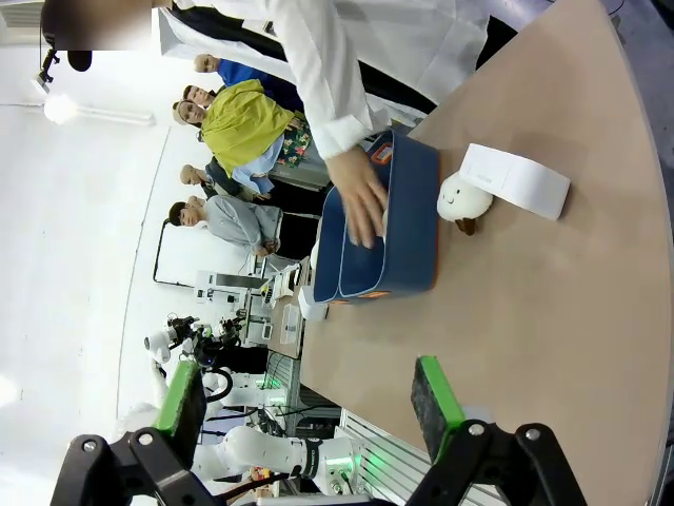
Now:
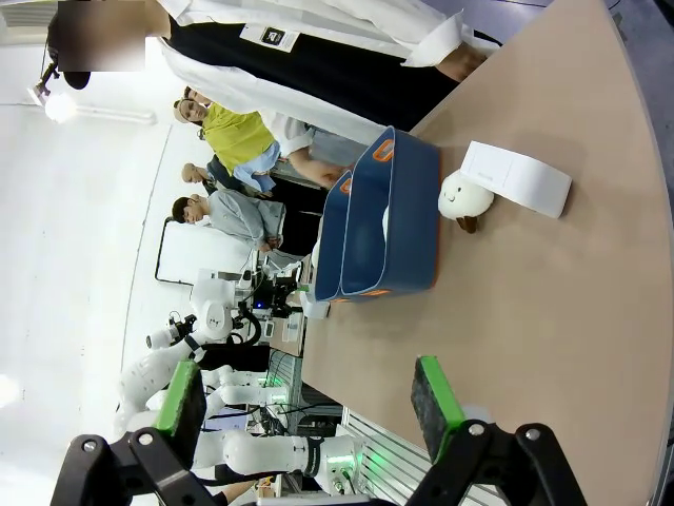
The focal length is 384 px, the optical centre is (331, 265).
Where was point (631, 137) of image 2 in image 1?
[630, 139]
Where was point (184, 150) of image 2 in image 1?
[183, 151]
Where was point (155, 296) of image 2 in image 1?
[153, 298]
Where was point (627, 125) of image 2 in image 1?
[626, 128]
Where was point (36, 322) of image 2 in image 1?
[34, 322]
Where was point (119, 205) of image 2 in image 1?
[118, 206]
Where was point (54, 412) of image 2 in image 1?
[52, 413]
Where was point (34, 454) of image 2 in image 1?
[32, 455]
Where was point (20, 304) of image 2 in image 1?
[19, 304]
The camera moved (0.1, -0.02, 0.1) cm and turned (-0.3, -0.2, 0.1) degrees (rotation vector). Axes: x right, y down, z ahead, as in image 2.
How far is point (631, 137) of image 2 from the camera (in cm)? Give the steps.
Same point in image 1: (630, 139)
Lens distortion: too large to triangulate
Depth by eye ≈ 29.6 cm
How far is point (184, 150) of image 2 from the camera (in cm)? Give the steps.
Same point in image 1: (183, 151)
Lens distortion: too large to triangulate
Depth by eye ≈ 377.7 cm
